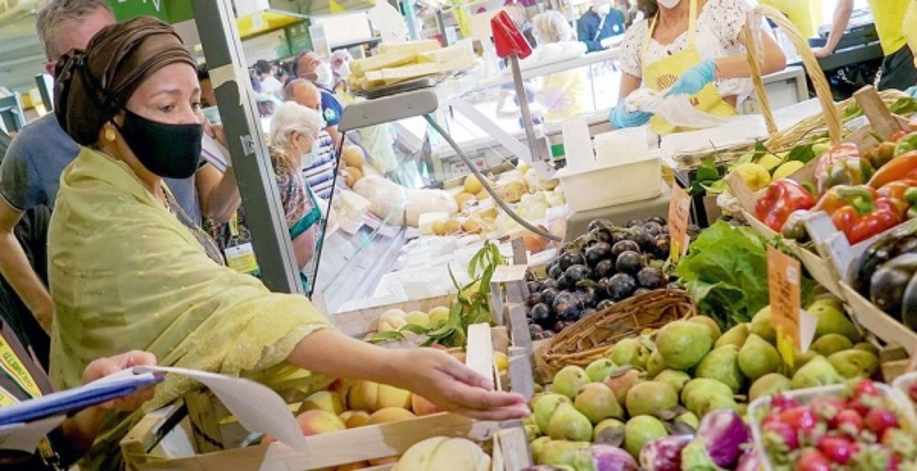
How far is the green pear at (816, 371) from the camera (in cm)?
154.4
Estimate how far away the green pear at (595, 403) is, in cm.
178.5
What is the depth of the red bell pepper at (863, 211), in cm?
177.6
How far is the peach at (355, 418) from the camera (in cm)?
190.9
